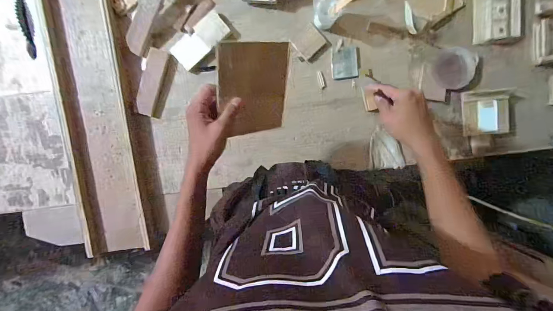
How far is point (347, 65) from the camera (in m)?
0.652
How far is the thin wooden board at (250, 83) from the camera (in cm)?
47.0
